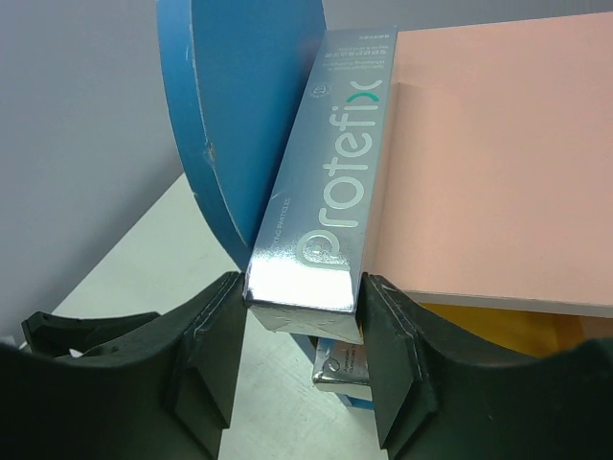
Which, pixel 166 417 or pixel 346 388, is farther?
pixel 346 388

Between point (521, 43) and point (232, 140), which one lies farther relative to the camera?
point (521, 43)

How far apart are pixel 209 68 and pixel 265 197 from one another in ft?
0.194

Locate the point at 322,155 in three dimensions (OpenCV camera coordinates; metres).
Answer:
(0.008, -0.032, 0.165)

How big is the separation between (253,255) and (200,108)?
5.7 centimetres

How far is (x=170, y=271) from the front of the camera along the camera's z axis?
0.692 m

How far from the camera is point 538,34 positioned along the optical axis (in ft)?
0.773

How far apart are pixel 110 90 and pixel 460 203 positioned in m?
0.695

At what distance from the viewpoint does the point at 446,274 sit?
0.540ft

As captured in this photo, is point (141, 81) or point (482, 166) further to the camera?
point (141, 81)

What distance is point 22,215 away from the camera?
25.17 inches

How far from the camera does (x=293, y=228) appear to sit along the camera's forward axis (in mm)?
148

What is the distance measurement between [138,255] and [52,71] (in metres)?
0.340

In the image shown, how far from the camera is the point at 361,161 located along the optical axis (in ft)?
0.523

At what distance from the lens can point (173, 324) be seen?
0.303ft

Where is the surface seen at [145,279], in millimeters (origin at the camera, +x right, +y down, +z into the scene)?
(-295, 94, 695)

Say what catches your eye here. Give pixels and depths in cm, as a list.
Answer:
- blue side panel (230,115): 13.7 cm
- silver-grey toothpaste box (336,191): 15.4 cm

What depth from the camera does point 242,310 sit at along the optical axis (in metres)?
0.145
